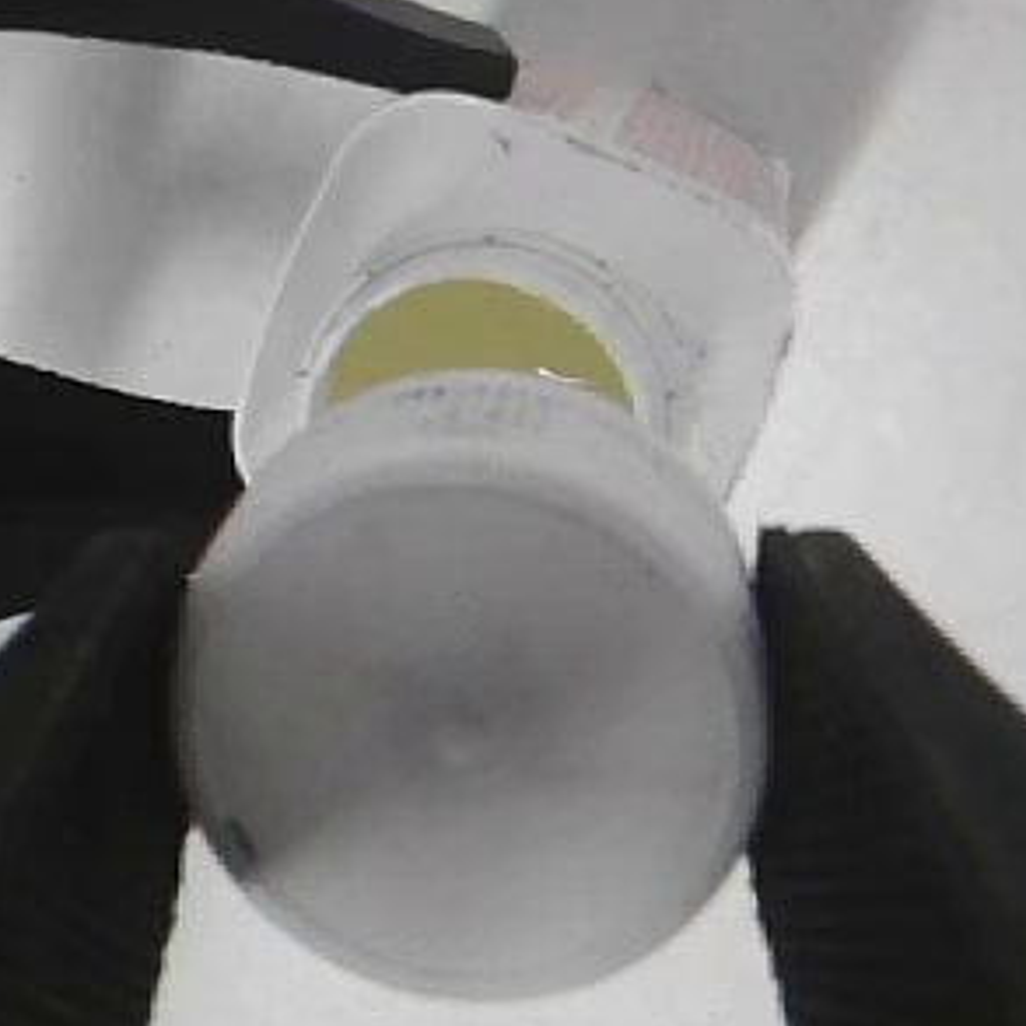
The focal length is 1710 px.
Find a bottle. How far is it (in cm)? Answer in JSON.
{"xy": [470, 674], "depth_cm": 11.0}
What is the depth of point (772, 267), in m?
0.189
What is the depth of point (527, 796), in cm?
11.2
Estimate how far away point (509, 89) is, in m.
0.200
